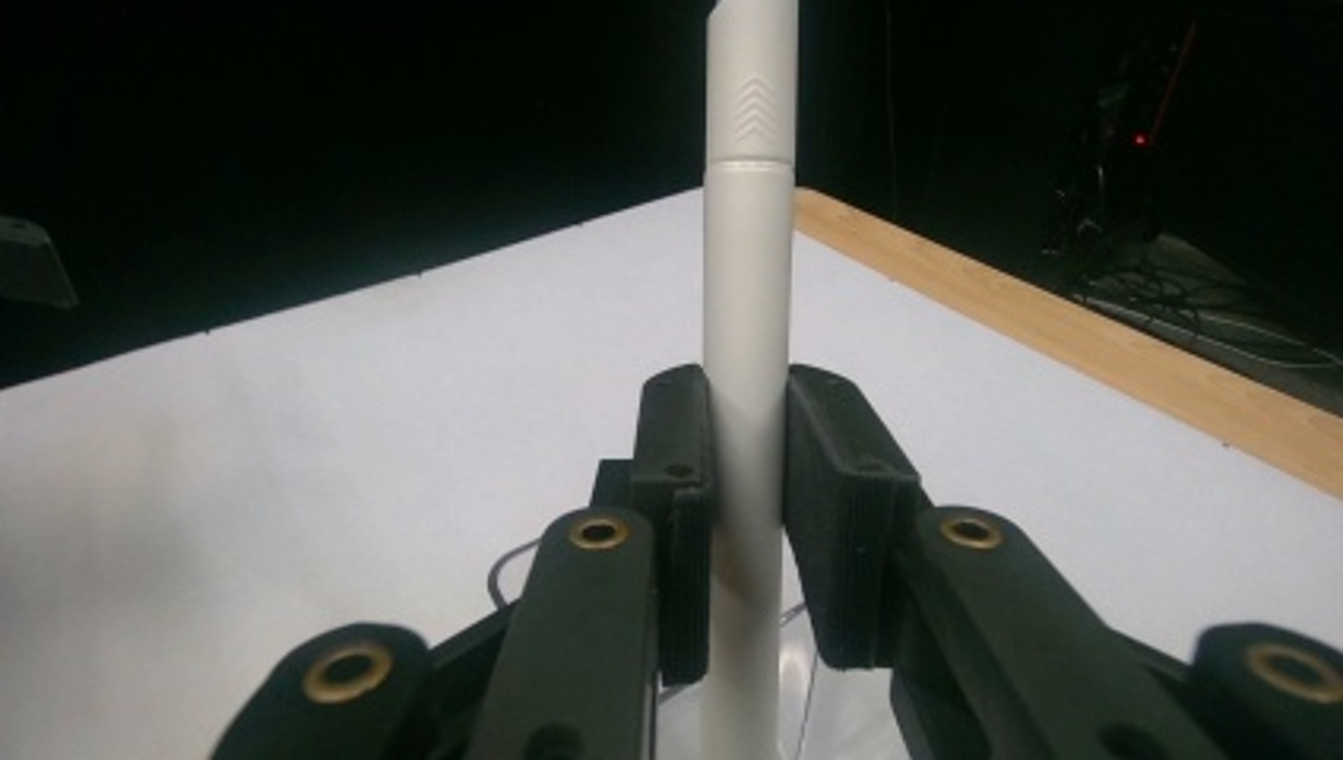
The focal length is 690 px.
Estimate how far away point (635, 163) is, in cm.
65.5
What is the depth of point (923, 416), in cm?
34.4
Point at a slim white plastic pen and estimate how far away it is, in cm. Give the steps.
Position in the image: (745, 318)
Edges: (706, 379), (782, 380)
Size in the image = √((782 - 706)² + (380 - 379)²) = 76 px
Physical size ≈ 1.0 cm
Distance = focal length · physical size / size in the image = 690 · 1.0 / 76 = 9.1 cm
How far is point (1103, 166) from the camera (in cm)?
168.7
